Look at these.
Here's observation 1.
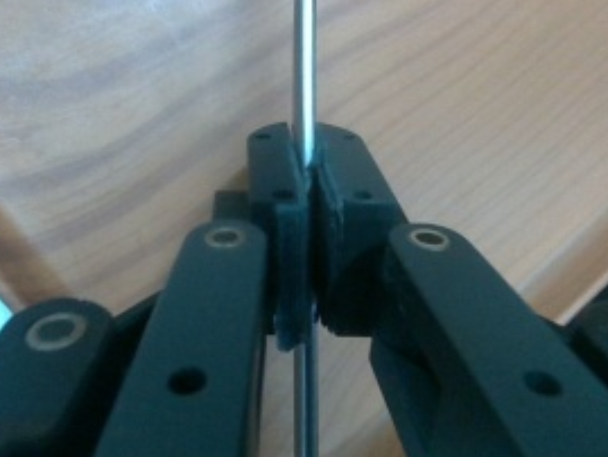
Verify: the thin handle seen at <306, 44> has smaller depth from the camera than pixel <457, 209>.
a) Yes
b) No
a

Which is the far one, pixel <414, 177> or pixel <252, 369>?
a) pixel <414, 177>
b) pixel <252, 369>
a

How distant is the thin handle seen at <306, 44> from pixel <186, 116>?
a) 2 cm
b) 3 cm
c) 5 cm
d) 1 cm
b

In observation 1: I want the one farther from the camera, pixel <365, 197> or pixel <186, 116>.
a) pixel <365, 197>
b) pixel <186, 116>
b

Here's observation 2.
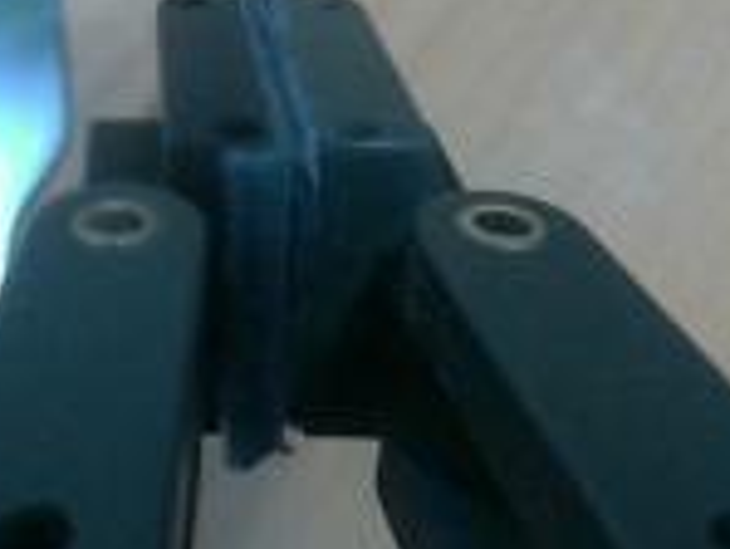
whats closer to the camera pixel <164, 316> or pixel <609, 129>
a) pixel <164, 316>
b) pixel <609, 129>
a

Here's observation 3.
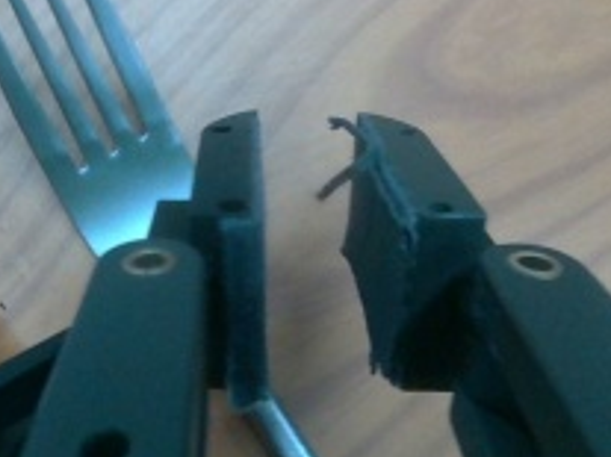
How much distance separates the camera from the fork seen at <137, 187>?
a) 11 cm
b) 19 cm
a

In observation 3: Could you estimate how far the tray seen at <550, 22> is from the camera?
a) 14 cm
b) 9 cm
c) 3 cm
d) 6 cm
a

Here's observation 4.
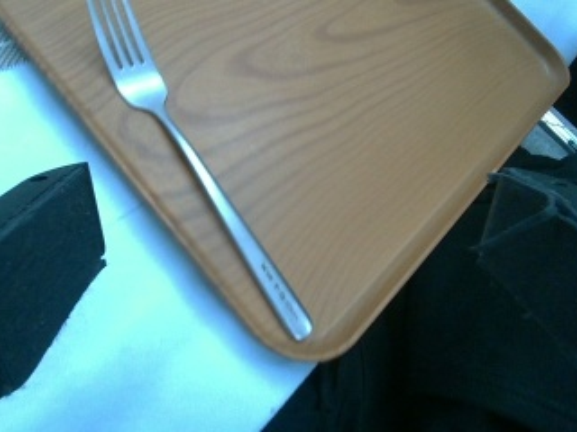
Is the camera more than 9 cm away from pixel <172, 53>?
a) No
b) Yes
b

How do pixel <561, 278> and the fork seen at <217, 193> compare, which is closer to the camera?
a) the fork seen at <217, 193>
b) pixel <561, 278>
b

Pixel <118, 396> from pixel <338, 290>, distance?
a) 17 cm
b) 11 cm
b

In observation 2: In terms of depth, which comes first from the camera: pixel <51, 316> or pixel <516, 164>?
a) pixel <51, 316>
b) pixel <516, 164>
a

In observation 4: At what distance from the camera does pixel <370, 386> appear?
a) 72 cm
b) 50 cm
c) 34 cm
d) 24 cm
d

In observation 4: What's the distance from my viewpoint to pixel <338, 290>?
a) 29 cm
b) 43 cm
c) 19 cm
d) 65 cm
c

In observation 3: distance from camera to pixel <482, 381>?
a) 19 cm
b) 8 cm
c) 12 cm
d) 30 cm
b

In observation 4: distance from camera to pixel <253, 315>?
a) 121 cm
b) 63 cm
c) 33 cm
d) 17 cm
d

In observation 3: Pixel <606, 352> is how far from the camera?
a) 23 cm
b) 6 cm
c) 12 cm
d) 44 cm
b

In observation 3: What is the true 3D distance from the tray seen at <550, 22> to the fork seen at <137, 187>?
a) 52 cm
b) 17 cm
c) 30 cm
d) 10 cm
d

